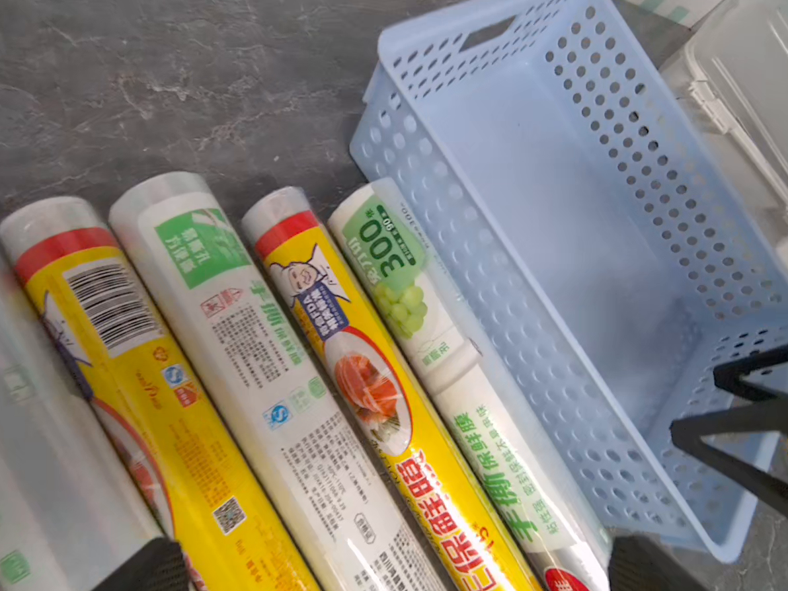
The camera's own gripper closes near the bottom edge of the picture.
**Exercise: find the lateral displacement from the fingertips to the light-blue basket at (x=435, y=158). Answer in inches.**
It comes to 1.1 inches to the right.

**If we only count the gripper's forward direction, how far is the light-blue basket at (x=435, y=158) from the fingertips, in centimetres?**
Approx. 19.9 centimetres.

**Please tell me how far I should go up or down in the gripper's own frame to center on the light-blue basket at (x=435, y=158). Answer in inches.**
Shift 2.0 inches up.

